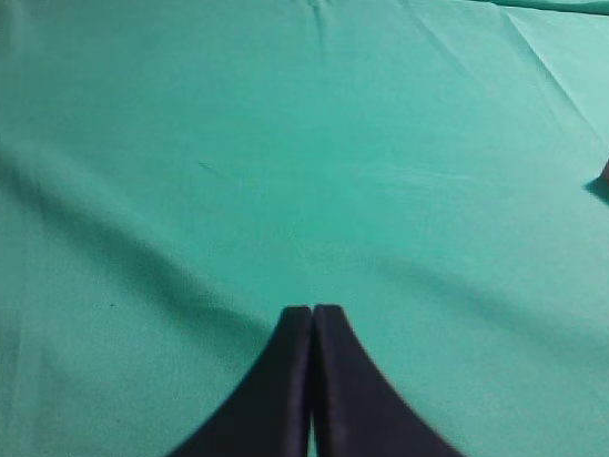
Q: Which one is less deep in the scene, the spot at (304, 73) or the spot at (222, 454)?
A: spot at (222, 454)
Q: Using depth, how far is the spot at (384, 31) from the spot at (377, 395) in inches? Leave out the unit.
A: 22.0
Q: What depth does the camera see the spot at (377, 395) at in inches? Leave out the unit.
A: 3.3
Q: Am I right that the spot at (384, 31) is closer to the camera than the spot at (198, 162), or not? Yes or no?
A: No
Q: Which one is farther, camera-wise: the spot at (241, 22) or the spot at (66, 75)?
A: spot at (241, 22)
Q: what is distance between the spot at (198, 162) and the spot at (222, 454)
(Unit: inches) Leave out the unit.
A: 13.7
